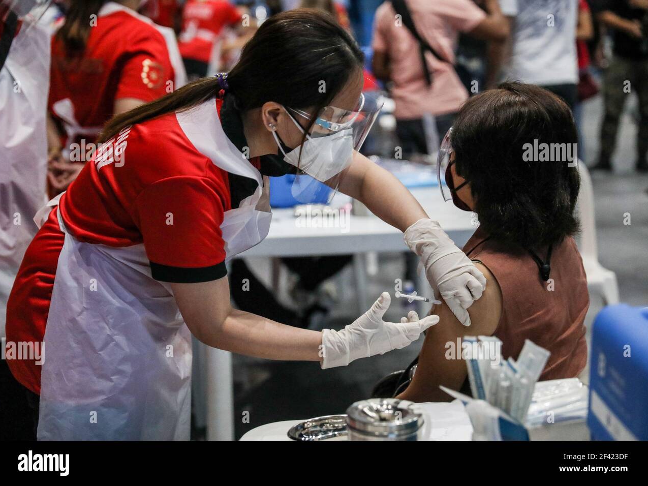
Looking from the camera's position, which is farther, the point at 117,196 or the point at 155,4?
the point at 155,4

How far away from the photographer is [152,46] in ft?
7.31

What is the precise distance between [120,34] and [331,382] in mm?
1616

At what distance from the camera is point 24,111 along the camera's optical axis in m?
1.80

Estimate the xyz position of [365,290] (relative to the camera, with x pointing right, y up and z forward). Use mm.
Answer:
(212, -242, 3694)

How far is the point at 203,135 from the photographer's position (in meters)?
1.21

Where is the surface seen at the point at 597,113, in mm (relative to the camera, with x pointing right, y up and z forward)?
(3435, 1622, 8998)

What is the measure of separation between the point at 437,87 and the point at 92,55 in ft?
6.06

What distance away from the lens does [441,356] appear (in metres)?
1.30

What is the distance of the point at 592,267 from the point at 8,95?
2016 mm

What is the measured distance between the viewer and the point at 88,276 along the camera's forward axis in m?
1.30

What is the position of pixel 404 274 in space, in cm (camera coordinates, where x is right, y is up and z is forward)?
(47, -18, 416)

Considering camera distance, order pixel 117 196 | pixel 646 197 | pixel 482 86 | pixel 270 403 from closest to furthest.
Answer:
pixel 117 196 → pixel 270 403 → pixel 482 86 → pixel 646 197

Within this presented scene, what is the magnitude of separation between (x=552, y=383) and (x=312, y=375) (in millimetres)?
2115

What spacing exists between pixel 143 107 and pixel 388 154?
157 inches

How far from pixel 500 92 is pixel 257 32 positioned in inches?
18.5

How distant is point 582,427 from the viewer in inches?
38.9

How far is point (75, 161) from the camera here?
2.31m

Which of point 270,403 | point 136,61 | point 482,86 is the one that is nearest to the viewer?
point 136,61

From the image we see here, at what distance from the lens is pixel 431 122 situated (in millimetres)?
3558

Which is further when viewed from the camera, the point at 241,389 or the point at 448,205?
the point at 241,389

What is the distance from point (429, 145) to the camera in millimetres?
3587

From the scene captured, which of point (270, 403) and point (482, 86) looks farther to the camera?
point (482, 86)
